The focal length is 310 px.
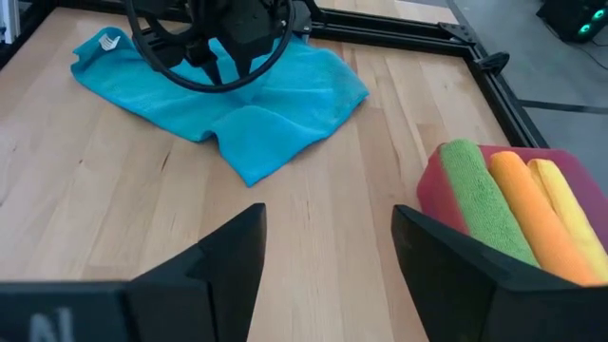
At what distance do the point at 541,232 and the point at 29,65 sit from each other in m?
0.645

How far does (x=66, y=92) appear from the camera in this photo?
1.278 ft

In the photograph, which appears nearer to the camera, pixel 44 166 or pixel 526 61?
pixel 44 166

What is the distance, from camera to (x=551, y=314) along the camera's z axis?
0.156ft

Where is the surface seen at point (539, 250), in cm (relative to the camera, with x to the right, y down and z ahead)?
(23.1, 7.8, 29.7)

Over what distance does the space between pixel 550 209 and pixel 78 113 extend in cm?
54.7

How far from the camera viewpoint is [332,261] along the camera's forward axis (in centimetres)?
31.5

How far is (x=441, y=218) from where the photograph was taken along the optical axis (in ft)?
1.085

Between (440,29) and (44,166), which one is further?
(440,29)

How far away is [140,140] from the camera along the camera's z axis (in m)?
0.365

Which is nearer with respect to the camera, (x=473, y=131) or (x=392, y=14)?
(x=473, y=131)

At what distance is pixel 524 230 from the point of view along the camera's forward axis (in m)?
0.306

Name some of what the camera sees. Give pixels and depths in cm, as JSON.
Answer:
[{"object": "yellow roll", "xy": [570, 214], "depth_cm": 33.6}, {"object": "orange roll", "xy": [532, 214], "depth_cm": 31.0}, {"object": "green roll", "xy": [484, 203], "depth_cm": 29.8}]

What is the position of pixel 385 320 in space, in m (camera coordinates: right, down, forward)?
(0.078, 0.142, 0.290)

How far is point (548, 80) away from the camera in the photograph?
2.269 metres

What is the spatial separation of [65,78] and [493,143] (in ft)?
2.001

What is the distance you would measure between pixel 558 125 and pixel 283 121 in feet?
7.601

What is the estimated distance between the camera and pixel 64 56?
0.426m
